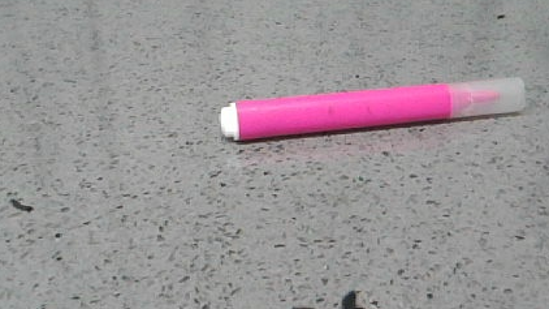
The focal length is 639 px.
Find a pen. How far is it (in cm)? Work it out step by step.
Pixel: (367, 108)
Opposite edges: (219, 123), (526, 96)
Apparent span = sqrt((526 - 219)**2 + (123 - 96)**2) = 308 px
True span ~ 13.5 cm
Distance from the camera = focal length * true span / apparent span = 639 * 13.5 / 308 = 28.0 cm
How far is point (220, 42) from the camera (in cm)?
34.5
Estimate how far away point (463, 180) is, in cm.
24.4
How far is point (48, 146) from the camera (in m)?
0.254
